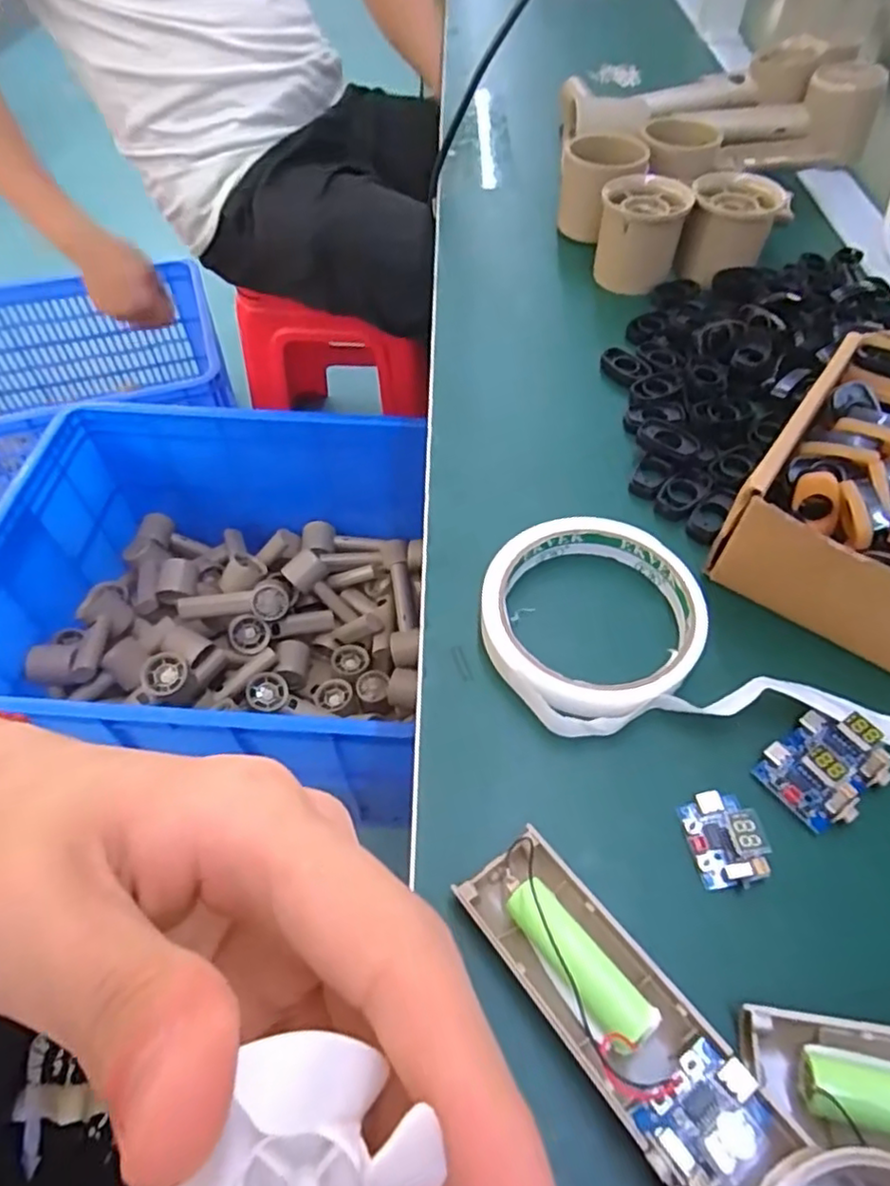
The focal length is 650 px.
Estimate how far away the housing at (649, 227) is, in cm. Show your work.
Edges: (644, 173), (644, 295)
Real span ≈ 8.1 cm
Span in the image = 295 − 173 = 122 px
Distance = focal length × real span / span in the image = 650 × 8.1 / 122 = 43.2 cm
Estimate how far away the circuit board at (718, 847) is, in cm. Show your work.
Edges: (706, 791), (743, 888)
Real span ≈ 3.6 cm
Span in the image = √((743 − 706)² + (888 − 791)²) = 104 px
Distance = focal length × real span / span in the image = 650 × 3.6 / 104 = 22.5 cm
